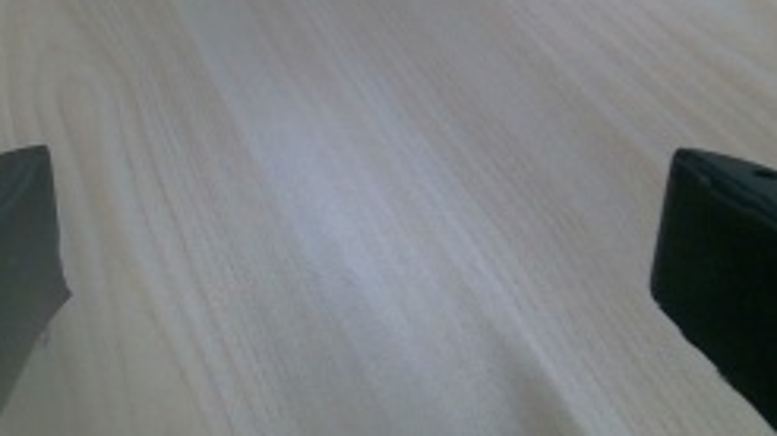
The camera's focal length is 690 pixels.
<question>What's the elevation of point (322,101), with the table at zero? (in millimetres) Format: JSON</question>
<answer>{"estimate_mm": 0}</answer>
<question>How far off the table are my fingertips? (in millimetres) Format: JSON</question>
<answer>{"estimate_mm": 41}</answer>
